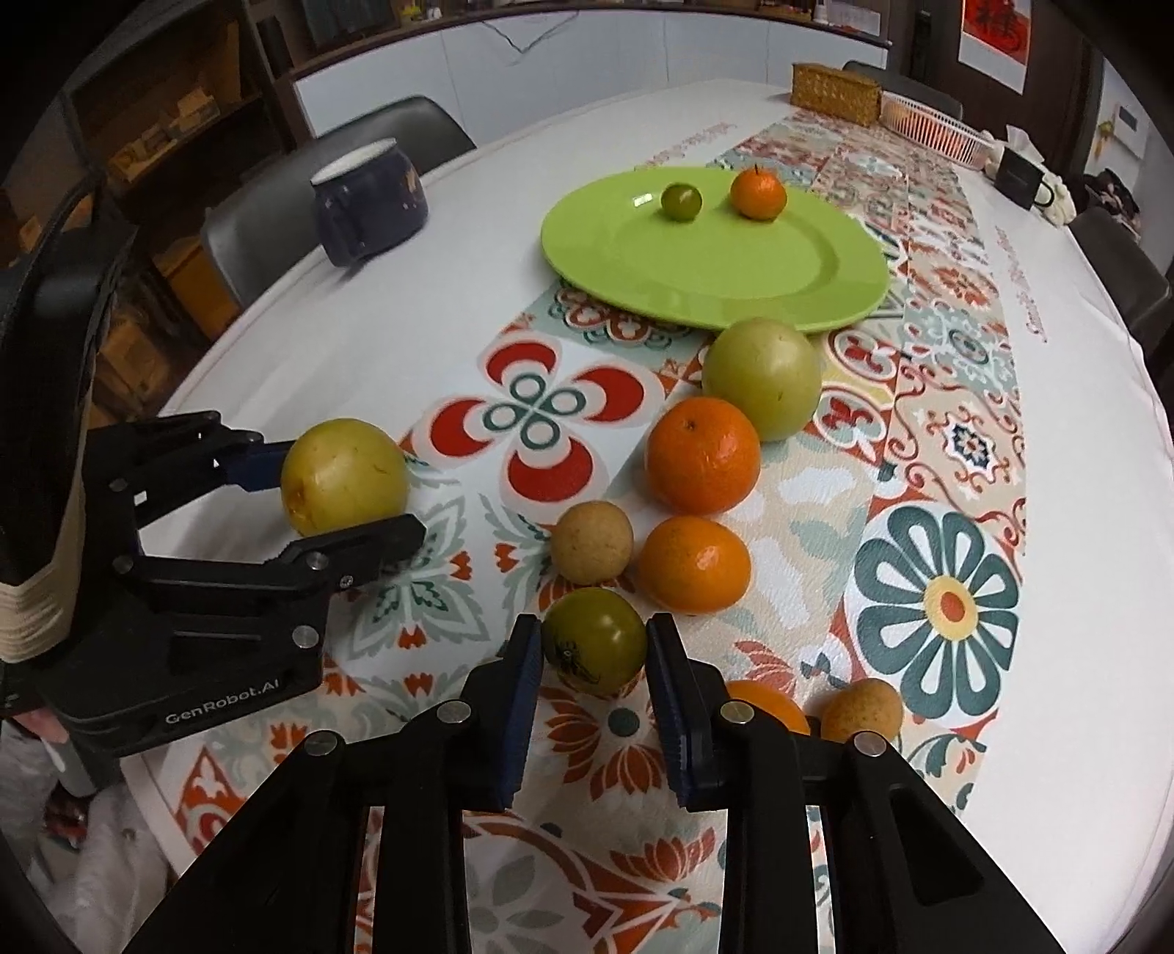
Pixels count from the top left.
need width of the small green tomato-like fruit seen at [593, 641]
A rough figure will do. Just about 3 centimeters.
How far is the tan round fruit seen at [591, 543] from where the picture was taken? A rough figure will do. It's about 14 centimeters away.
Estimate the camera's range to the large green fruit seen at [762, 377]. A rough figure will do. About 15 centimeters.
